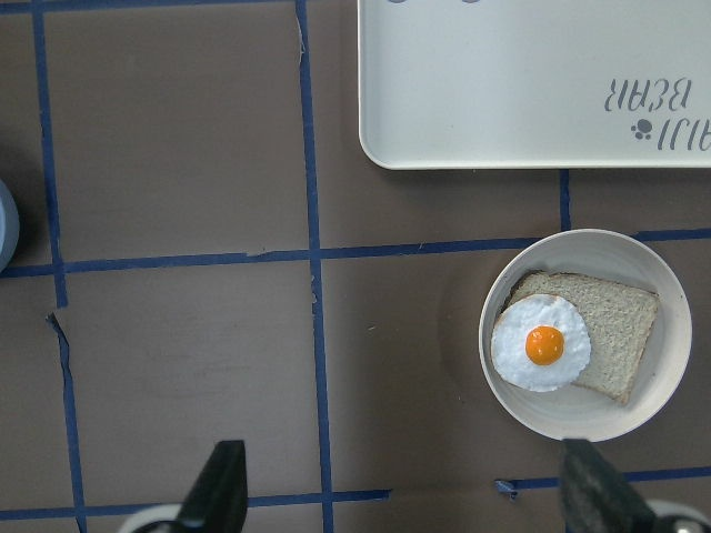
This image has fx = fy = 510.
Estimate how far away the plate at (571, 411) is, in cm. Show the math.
True span ≈ 19.9 cm
Edge pixels: (479, 328), (689, 341)
Span in pixels = √((689 - 479)² + (341 - 328)²) = 210 px
Depth = focal length × true span / span in pixels = 510 × 19.9 / 210 = 48.3 cm
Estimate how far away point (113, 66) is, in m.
0.476
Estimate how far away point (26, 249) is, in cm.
48.5
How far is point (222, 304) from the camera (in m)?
0.493
